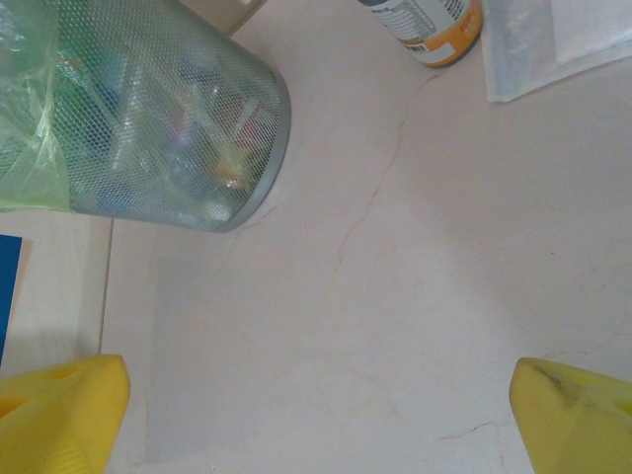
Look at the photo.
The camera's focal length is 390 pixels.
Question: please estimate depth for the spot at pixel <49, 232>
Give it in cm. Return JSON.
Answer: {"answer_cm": 71.2}

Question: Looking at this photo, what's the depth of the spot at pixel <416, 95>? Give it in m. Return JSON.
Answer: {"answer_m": 0.304}

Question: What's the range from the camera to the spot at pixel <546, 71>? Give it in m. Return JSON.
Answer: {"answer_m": 0.235}

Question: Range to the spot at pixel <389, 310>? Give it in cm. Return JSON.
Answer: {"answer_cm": 28.7}

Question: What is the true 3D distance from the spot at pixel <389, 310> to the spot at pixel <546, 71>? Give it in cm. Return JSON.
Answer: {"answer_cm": 18.6}

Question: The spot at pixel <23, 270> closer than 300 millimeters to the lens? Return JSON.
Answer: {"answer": false}

